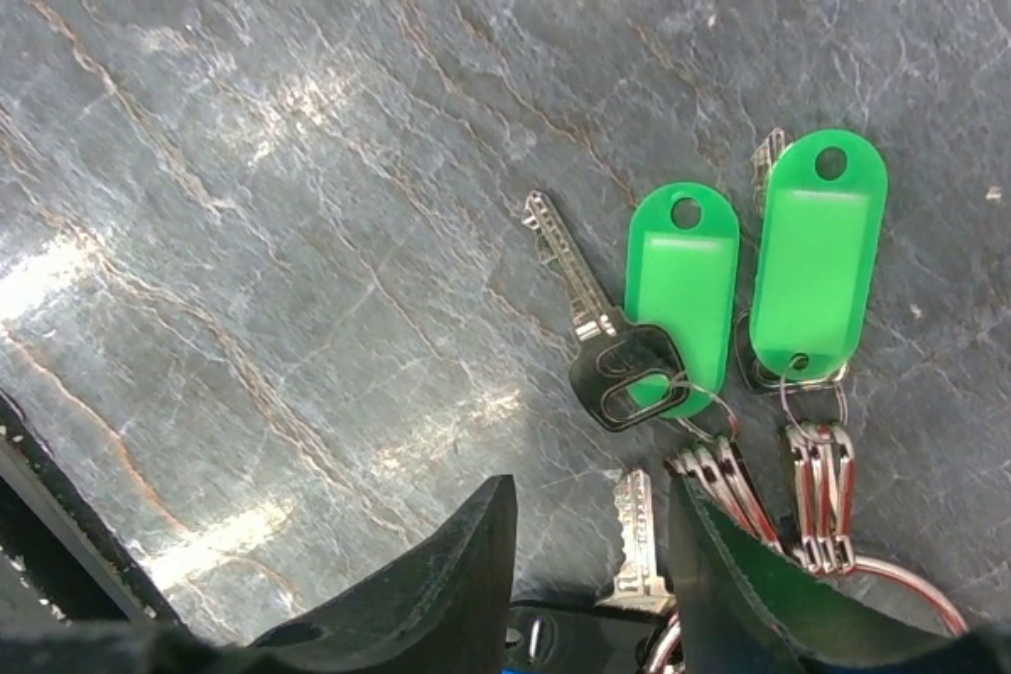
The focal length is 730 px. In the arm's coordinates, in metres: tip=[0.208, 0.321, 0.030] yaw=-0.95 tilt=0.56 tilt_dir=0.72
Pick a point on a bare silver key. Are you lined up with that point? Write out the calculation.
Bare silver key: pixel (642, 592)
Where the gripper would land: (596, 459)
Offset right in the picture ≈ 0.011 m
Offset up in the picture ≈ -0.033 m
Picture right, in the arm's axes = (cos(yaw), sin(yaw)) = (cos(-0.95), sin(-0.95)) = (0.582, -0.813)
Picture up, in the arm's axes = (-sin(yaw), cos(yaw)) = (0.813, 0.582)
Move = offset right × picture right + offset up × picture up = 0.011 × (0.582, -0.813) + (-0.033) × (0.813, 0.582) = (-0.020, -0.028) m
Target = tip + move = (0.208, 0.321) + (-0.020, -0.028) = (0.188, 0.293) m
Length of the move = √((-0.020)² + (-0.028)²) = 0.034 m
Lined up (within 0.02 m)? 0.034 ≥ 0.02, so no
